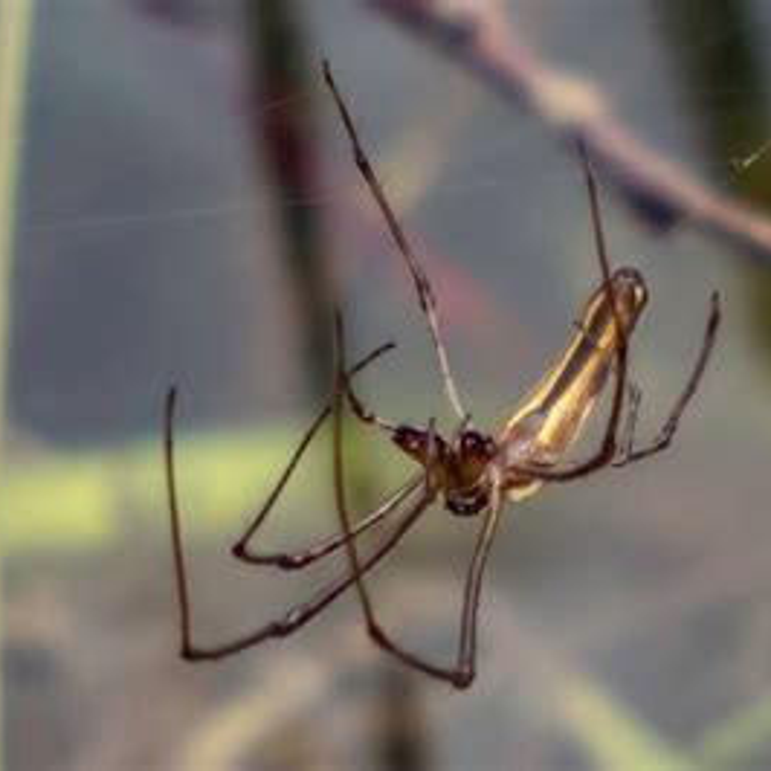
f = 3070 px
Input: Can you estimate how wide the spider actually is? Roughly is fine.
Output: 2 cm
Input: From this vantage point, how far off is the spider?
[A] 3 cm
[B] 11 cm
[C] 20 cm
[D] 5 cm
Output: [B] 11 cm
